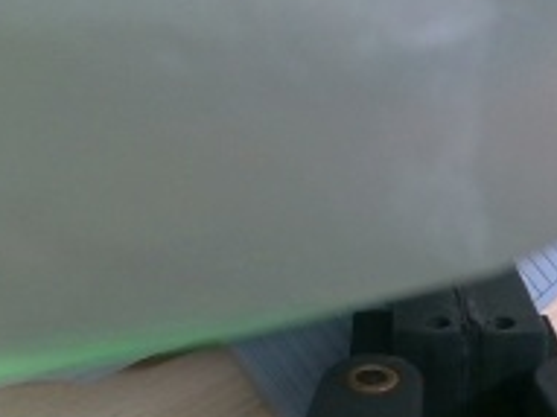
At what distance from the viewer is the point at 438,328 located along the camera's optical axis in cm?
8.0

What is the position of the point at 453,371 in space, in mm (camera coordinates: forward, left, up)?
(77, -22, -21)

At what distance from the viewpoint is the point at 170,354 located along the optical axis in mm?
103

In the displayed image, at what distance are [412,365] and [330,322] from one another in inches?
1.34

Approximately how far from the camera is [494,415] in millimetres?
77

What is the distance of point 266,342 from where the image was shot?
0.336 ft

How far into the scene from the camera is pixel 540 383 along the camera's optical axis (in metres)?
0.067

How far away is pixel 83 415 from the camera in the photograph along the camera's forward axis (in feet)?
0.374

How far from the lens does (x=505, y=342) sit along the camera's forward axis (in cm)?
7.5

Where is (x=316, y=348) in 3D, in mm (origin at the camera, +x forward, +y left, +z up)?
(102, -6, -23)

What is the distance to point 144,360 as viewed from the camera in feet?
0.363

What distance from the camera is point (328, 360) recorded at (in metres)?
0.100

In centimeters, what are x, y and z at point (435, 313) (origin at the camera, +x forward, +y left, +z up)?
(8.3, -2.1, -1.4)
